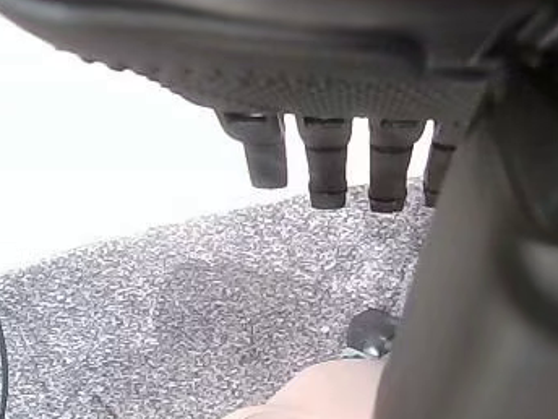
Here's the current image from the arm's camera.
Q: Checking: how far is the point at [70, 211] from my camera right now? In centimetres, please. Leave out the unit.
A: 55.2
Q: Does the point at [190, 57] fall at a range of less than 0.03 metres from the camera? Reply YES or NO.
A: NO.
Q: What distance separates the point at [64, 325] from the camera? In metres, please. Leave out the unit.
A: 0.537
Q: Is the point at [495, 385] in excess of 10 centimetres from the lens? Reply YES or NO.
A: NO.
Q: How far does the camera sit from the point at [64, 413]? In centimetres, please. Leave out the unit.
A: 52.3
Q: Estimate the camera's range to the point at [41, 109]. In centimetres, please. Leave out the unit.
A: 57.2
